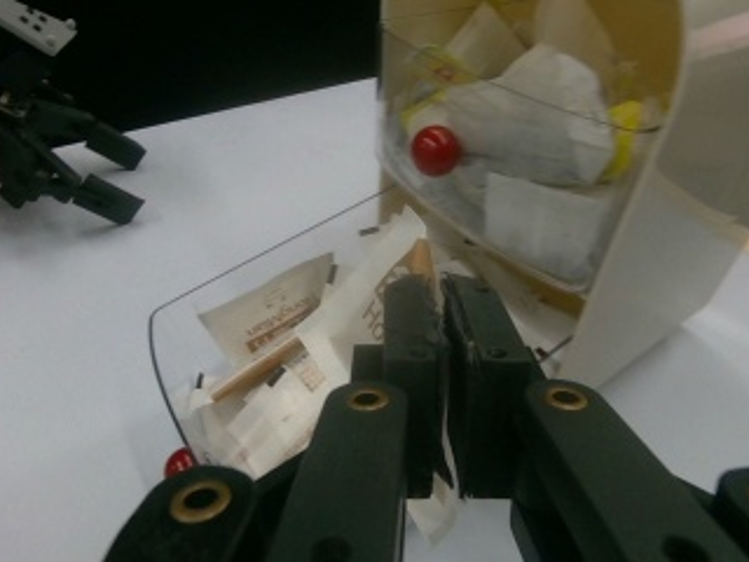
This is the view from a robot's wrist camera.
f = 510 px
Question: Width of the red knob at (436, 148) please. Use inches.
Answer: A grasp on the red knob at (436, 148) requires a jaw opening of about 0.6 inches.

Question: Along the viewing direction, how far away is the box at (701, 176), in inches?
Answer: Relative to the camera, the box at (701, 176) sits at a depth of 6.6 inches.

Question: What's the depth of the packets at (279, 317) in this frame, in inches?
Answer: The image puts the packets at (279, 317) at a depth of 9.7 inches.

